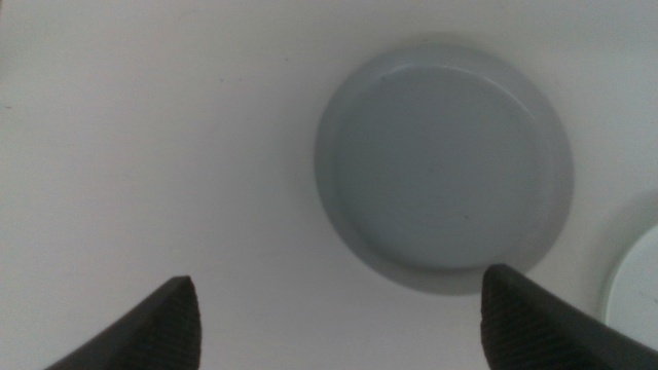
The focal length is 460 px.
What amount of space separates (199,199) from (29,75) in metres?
0.161

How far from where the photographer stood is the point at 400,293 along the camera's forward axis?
12.44 inches

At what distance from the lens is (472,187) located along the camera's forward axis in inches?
13.22

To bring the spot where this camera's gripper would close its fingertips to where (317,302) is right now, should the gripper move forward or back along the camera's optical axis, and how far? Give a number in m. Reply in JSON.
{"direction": "forward", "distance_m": 0.193}

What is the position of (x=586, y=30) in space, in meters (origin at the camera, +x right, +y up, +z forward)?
(0.203, 0.127, 0.376)

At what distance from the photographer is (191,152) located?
335mm

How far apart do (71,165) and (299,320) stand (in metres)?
0.193

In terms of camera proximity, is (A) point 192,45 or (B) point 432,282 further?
(A) point 192,45

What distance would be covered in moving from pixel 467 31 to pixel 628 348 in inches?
13.13

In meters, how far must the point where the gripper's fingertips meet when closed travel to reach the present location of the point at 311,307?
0.200

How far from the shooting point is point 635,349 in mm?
77

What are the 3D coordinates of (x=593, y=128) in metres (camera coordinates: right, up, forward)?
(0.196, 0.044, 0.354)

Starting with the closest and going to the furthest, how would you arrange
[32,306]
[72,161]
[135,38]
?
1. [32,306]
2. [72,161]
3. [135,38]

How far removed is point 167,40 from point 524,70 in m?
0.277

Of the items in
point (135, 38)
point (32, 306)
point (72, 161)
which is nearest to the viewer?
point (32, 306)

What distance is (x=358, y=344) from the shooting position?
0.306 meters

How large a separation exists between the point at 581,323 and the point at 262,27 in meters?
0.331

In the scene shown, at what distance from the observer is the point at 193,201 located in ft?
1.070

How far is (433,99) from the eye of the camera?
1.155 feet

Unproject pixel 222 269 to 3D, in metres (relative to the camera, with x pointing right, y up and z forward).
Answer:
(-0.075, -0.056, 0.315)

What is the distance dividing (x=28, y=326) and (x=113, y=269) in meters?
0.062

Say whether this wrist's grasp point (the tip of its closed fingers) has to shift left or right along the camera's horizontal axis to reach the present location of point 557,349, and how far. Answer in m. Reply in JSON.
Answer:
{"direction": "right", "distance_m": 0.037}

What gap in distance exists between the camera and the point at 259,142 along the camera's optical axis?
0.339 meters

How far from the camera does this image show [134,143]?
0.335 meters

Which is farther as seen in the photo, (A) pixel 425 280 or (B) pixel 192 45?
(B) pixel 192 45

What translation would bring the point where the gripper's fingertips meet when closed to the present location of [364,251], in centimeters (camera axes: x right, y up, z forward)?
(1.7, -1.5, 19.8)
